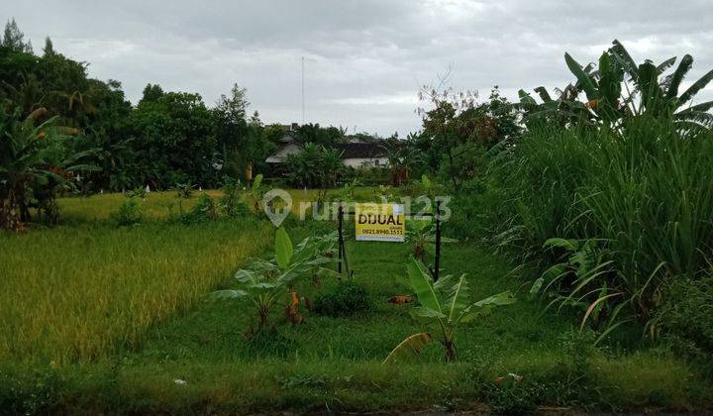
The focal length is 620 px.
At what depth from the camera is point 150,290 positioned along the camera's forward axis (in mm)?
6512

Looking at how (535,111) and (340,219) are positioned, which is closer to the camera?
(340,219)

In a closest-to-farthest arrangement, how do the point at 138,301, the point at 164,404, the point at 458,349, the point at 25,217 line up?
the point at 164,404 < the point at 458,349 < the point at 138,301 < the point at 25,217

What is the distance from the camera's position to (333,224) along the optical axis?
12.6m

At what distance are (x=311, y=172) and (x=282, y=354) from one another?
2490cm

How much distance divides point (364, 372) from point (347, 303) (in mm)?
2401

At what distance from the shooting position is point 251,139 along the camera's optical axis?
39281 millimetres

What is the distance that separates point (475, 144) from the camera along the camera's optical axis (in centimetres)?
1755

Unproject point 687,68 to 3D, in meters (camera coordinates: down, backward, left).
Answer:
(-2.79, -12.50, -6.63)

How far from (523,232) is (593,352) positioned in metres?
3.74

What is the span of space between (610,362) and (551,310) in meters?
2.33

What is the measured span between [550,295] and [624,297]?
0.78 meters

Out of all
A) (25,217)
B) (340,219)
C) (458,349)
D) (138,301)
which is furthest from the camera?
(25,217)

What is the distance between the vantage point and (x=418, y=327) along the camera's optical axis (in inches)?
216

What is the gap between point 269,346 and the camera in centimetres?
489

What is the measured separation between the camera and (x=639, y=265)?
4.87 metres

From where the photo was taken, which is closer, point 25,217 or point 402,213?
point 402,213

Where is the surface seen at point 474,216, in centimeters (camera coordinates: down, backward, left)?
(15, -1148, -218)

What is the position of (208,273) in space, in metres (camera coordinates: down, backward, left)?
(0.80, -7.56, 1.79)

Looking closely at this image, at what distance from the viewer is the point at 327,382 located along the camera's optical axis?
11.6 ft

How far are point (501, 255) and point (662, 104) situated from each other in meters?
2.72

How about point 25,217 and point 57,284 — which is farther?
point 25,217

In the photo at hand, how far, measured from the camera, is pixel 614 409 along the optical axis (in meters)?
3.38
